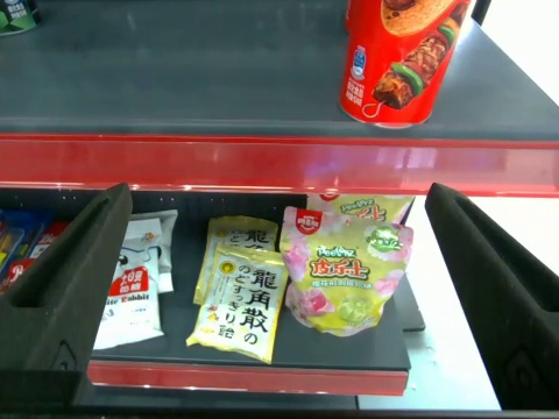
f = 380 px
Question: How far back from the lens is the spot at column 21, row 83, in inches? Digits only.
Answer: 11.7

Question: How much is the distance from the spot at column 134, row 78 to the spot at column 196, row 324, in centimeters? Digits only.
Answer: 41.9

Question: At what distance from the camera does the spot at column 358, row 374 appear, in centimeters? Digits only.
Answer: 59.9

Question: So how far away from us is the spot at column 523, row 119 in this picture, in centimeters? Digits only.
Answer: 29.0

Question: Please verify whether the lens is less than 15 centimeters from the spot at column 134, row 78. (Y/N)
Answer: N.

